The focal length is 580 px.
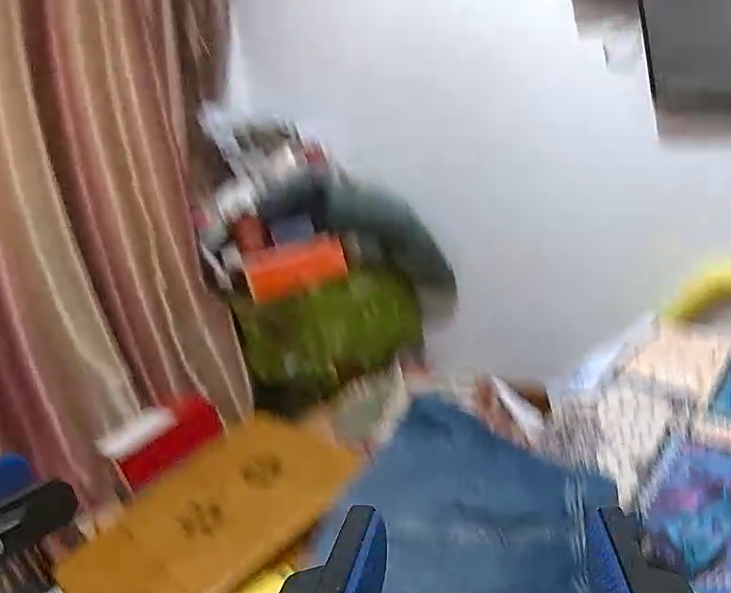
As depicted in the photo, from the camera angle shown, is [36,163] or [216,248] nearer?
[36,163]

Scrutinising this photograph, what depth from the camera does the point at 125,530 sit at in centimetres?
82.0

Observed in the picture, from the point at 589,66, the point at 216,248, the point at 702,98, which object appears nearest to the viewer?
the point at 702,98

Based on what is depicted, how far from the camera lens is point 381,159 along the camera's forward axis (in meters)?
1.852

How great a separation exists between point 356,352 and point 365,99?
819mm

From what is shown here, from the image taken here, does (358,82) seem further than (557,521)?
Yes

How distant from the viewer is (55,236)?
1.534 metres

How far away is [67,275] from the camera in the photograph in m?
1.554

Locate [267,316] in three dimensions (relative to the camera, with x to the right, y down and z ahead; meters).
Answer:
(-0.293, 0.055, 1.709)

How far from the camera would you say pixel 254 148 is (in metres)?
1.992

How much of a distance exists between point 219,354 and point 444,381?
2.938 ft

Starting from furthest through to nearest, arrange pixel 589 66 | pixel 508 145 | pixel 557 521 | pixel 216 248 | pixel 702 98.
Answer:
pixel 216 248 > pixel 508 145 > pixel 589 66 > pixel 702 98 > pixel 557 521

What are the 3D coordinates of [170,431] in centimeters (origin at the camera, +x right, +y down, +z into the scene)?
(-41.4, 26.5, 114.2)

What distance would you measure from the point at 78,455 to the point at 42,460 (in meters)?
0.118

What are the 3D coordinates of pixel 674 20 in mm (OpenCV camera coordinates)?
(658, -664, 1080)

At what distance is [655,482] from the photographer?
0.551 metres

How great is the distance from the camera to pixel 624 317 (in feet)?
4.825

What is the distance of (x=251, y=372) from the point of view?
1863mm

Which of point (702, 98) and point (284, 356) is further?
point (284, 356)

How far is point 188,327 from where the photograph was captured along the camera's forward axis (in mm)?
1785

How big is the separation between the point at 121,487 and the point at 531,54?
4.728 ft

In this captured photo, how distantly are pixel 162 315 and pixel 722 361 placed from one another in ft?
5.119

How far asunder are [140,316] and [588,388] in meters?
1.420
